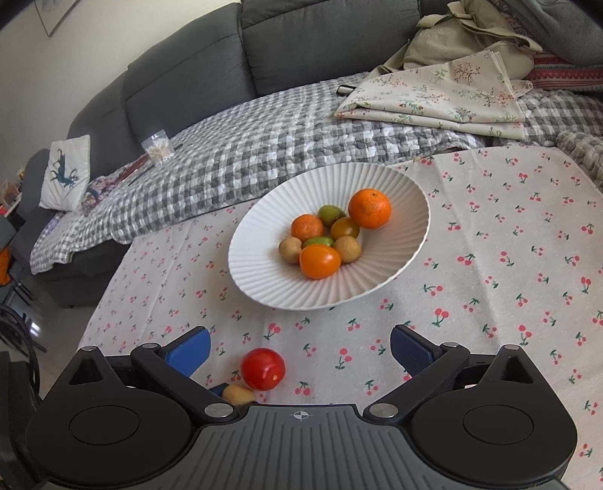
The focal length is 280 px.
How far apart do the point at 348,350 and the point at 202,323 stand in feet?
0.569

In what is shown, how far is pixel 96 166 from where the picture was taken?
1.013 metres

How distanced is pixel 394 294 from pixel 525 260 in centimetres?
13.7

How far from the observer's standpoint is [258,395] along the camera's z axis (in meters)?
0.223

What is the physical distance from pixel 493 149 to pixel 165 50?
115.2 centimetres

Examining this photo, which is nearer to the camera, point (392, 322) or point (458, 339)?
point (458, 339)

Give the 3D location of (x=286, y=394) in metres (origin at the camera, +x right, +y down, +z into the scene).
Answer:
(-0.013, 0.111, 0.216)

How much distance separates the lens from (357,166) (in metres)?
0.333

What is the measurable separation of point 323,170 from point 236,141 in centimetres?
22.4

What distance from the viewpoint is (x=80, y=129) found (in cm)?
96.4

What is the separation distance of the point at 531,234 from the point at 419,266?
129mm

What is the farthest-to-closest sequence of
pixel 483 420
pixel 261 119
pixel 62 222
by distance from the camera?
pixel 62 222 → pixel 261 119 → pixel 483 420

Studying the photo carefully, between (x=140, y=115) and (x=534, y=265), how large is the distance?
129.0 centimetres

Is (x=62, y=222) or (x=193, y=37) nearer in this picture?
(x=193, y=37)

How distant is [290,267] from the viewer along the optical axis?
293 millimetres

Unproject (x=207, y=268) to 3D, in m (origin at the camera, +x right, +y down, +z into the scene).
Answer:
(-0.130, 0.011, 0.370)

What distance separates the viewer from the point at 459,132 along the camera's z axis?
0.328 metres

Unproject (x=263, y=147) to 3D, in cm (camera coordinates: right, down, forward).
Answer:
(-6.5, -18.8, 43.9)

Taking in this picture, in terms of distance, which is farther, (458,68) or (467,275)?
(458,68)

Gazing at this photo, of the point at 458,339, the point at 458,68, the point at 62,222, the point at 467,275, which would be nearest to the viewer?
the point at 458,339

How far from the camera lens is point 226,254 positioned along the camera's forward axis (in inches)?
14.64

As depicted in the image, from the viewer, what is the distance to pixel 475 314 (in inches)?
7.83

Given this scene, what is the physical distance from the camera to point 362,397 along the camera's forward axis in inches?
7.54
